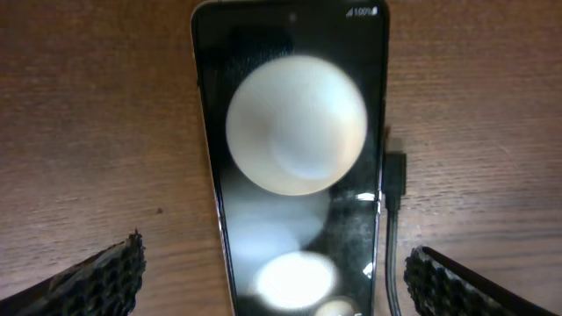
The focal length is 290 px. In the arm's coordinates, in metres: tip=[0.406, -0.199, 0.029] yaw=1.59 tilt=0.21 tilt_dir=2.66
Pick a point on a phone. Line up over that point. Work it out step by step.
Phone: pixel (301, 237)
Where the gripper would land: (271, 213)
Error right in the image ≈ 0.014 m
Error up in the image ≈ -0.013 m
Image right, in the arm's axes = (cos(yaw), sin(yaw)) = (cos(1.59), sin(1.59)) = (-0.019, 1.000)
Image up, in the arm's axes = (-sin(yaw), cos(yaw)) = (-1.000, -0.019)
Move = error right * image right + error up * image up = 0.014 * (-0.019, 1.000) + (-0.013) * (-1.000, -0.019) = (0.013, 0.014) m
New position = tip + move = (0.406, -0.199) + (0.013, 0.014) = (0.419, -0.185) m
Distance to move = sqrt(0.013^2 + 0.014^2) = 0.019 m
Lined up before moving (within 0.02 m)? 0.019 < 0.02, so yes
